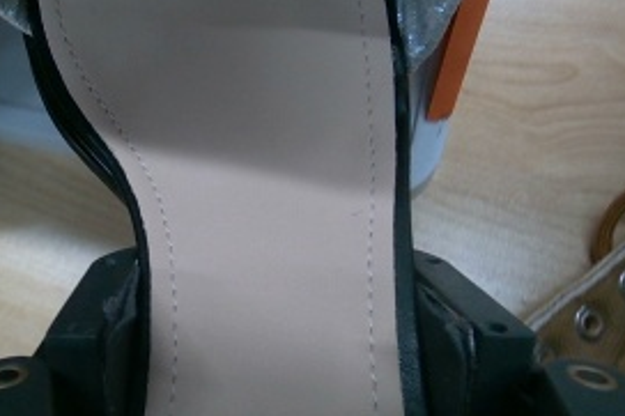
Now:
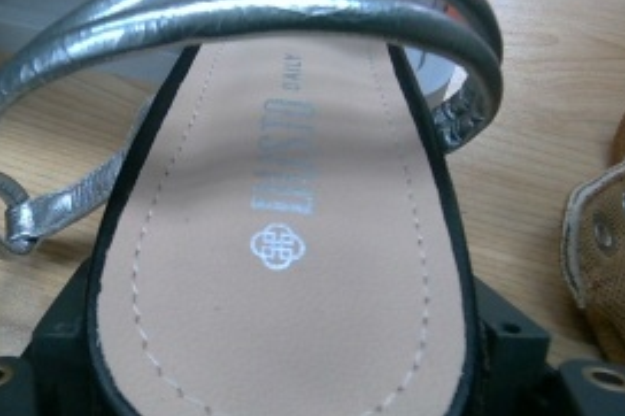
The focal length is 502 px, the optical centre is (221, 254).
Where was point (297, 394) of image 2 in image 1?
out of view
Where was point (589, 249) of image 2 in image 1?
hidden
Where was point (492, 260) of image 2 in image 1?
hidden
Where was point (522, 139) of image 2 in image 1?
[509, 216]
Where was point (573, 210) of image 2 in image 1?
hidden
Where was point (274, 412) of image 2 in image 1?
out of view
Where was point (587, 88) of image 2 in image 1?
[593, 143]
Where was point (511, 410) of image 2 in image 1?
on the gripper
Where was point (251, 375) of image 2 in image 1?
out of view
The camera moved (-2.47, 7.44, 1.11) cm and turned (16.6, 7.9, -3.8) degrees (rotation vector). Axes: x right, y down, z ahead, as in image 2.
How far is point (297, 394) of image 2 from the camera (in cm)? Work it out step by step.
In image 1: out of view, so can't triangulate
Depth ≈ 5.3 cm
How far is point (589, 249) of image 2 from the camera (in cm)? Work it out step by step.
In image 1: hidden, so can't triangulate
Depth ≈ 10.9 cm
